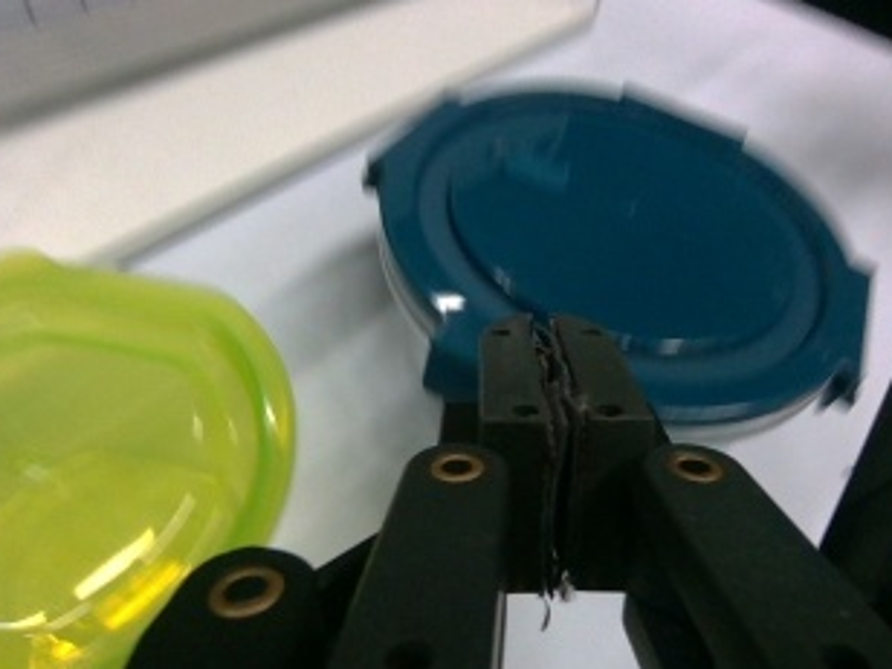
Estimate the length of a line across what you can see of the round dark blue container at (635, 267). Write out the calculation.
Physical span ≈ 14.6 cm
Opposite edges: (382, 226), (871, 286)
Span in pixels = √((871 − 382)² + (286 − 226)²) = 493 px
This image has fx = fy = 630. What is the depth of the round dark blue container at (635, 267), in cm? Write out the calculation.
Distance from the camera = focal length × physical span / span in pixels = 630 × 14.6 / 493 = 18.7 cm
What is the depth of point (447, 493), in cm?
6.9
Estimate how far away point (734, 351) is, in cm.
16.8
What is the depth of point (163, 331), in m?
0.152
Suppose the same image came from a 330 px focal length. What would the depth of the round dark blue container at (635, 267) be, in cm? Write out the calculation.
Distance from the camera = focal length × physical span / span in pixels = 330 × 14.6 / 493 = 9.8 cm
